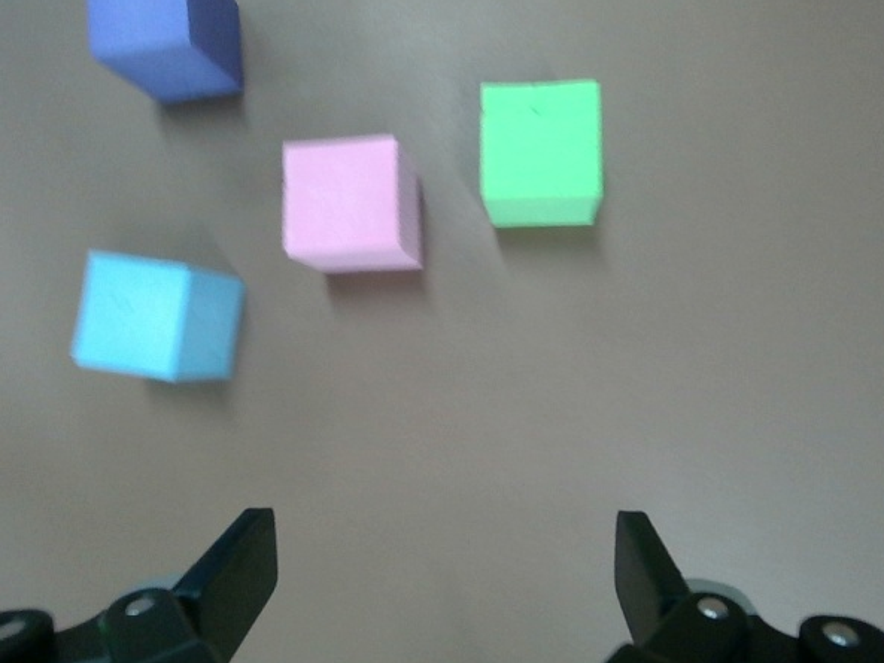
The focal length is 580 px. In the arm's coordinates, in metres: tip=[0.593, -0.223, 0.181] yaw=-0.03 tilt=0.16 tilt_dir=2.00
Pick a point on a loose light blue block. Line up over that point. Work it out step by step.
Loose light blue block: at (155, 313)
Where the gripper would land: (488, 444)
Offset right in the picture ≈ -0.176 m
Offset up in the picture ≈ 0.081 m
Picture right, in the arm's axes = (cos(yaw), sin(yaw)) = (cos(-0.03), sin(-0.03)) = (1.000, -0.030)
Picture up, in the arm's axes = (-sin(yaw), cos(yaw)) = (0.030, 1.000)
Move = offset right × picture right + offset up × picture up = -0.176 × (1.000, -0.030) + 0.081 × (0.030, 1.000) = (-0.174, 0.086) m
Target = tip + move = (0.593, -0.223) + (-0.174, 0.086) = (0.419, -0.137) m
Length of the move = √((-0.174)² + 0.086²) = 0.194 m
Lined up to begin with (within 0.02 m)? 0.194 ≥ 0.02, so no
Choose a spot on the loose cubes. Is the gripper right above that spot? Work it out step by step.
Loose cubes: at (354, 206)
Where the gripper would land: (488, 444)
Offset right in the picture ≈ -0.064 m
Offset up in the picture ≈ 0.134 m
Picture right, in the arm's axes = (cos(yaw), sin(yaw)) = (cos(-0.03), sin(-0.03)) = (1.000, -0.030)
Picture up, in the arm's axes = (-sin(yaw), cos(yaw)) = (0.030, 1.000)
Move = offset right × picture right + offset up × picture up = -0.064 × (1.000, -0.030) + 0.134 × (0.030, 1.000) = (-0.060, 0.136) m
Target = tip + move = (0.593, -0.223) + (-0.060, 0.136) = (0.533, -0.087) m
Length of the move = √((-0.060)² + 0.136²) = 0.149 m
Lined up (within 0.02 m)? 0.149 ≥ 0.02, so no
